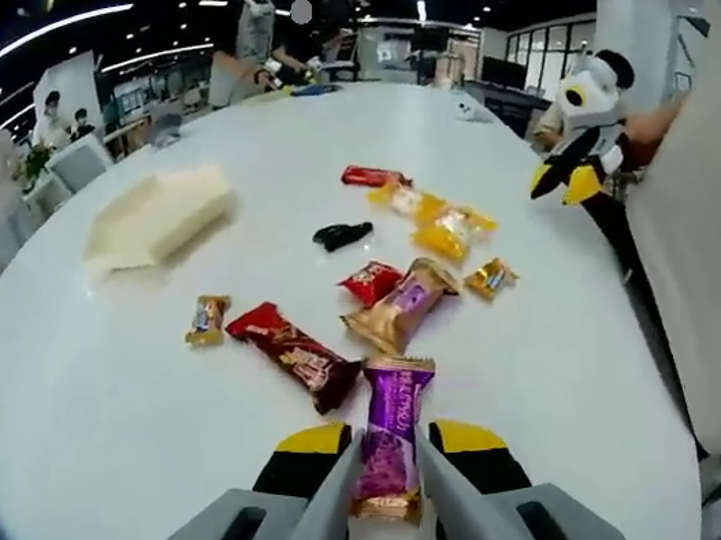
the spot at <205, 336> vs the spot at <333, 250> nearer: The spot at <205, 336>.
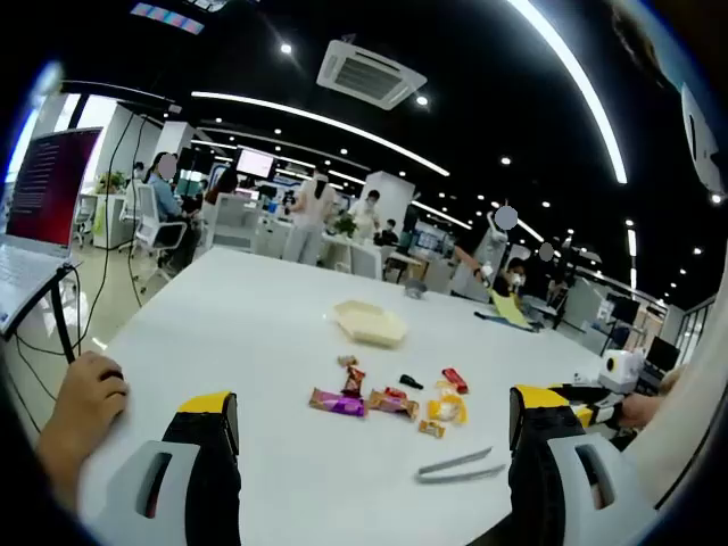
the spot at <321, 216> vs the spot at <178, 220> nearer: The spot at <178, 220>.
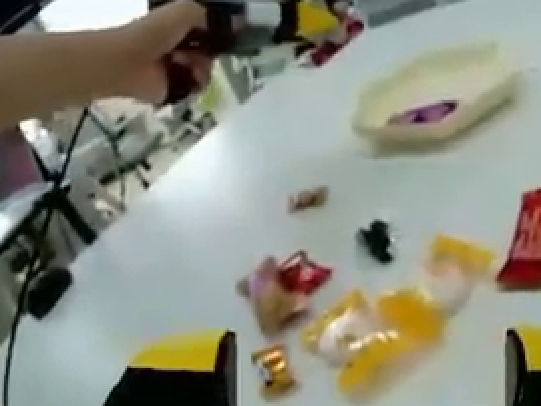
the spot at <234, 177> vs the spot at <145, 85> nearer: The spot at <145, 85>.
